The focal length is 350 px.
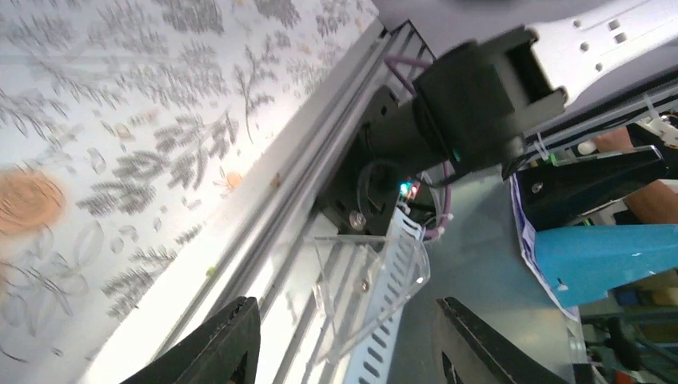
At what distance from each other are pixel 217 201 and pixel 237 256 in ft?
0.117

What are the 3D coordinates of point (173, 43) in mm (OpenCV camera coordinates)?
(-110, -97, 227)

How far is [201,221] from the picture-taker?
0.652 feet

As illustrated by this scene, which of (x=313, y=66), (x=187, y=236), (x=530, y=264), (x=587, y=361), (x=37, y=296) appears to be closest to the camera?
(x=37, y=296)

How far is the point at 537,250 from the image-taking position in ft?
1.860

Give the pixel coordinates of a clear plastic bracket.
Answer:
[375, 267]

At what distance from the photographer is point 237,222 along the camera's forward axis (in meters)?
0.219

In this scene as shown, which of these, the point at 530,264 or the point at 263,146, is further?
the point at 530,264

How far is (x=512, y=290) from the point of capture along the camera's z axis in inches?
18.31

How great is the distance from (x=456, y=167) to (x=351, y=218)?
8.8cm

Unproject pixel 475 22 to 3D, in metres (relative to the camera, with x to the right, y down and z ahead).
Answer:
(0.203, -0.253, 0.517)

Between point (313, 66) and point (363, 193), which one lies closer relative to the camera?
point (363, 193)

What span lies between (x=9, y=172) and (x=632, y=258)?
667 mm

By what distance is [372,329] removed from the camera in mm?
257

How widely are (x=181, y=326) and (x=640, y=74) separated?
0.625m

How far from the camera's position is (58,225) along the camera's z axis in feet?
0.497

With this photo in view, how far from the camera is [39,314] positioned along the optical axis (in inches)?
5.42

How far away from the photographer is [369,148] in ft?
1.013
